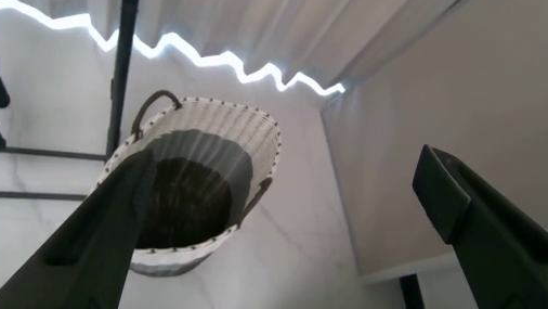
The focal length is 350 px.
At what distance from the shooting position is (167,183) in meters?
1.148

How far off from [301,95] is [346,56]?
289mm

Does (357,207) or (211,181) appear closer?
(211,181)

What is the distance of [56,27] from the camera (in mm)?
1226

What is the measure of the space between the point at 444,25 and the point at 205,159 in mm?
966

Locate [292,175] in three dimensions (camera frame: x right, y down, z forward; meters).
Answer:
(0.076, 0.087, 1.456)

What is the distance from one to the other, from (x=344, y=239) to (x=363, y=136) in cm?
44.0

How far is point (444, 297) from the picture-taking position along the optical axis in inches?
50.56

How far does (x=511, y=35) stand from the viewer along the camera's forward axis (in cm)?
108.5

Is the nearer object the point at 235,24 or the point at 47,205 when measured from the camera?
the point at 47,205

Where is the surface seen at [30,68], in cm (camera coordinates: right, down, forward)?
(-81.9, -28.8, 113.8)

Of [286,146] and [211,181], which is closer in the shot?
[211,181]

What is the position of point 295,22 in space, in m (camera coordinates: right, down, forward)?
(0.073, -0.468, 1.257)

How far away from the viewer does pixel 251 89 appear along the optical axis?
152.3 cm

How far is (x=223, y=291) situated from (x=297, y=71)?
0.918 metres

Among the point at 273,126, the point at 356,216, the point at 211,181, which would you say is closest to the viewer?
the point at 273,126

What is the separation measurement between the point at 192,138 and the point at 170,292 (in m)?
0.485

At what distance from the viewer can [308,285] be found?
128.9 cm

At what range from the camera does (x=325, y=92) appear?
65.26 inches

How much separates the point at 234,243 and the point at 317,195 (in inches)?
17.15

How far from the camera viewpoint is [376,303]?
1401mm

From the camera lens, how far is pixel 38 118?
1.088m

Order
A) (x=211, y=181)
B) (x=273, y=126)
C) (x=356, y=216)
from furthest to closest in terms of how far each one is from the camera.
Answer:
1. (x=356, y=216)
2. (x=211, y=181)
3. (x=273, y=126)
